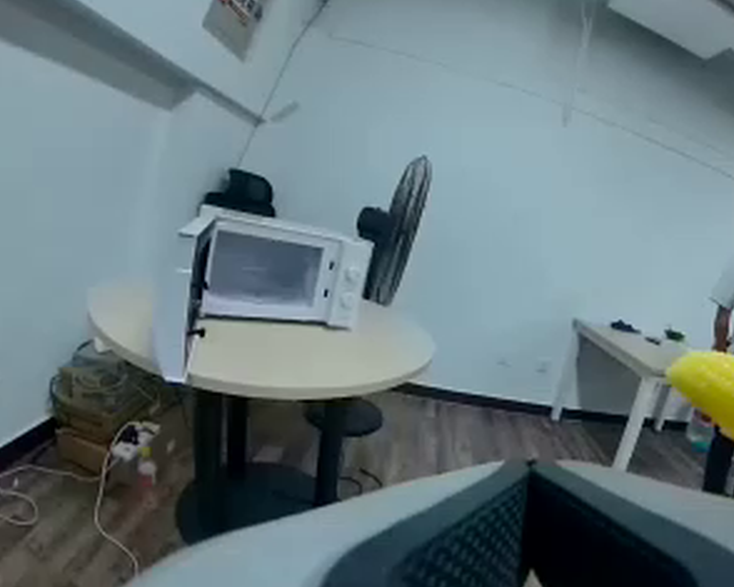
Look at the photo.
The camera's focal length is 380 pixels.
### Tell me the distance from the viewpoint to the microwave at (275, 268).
Estimated at 3.7 ft.

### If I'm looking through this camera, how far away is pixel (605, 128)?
Roughly 6.6 ft.

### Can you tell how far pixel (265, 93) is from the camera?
Roughly 7.1 ft.

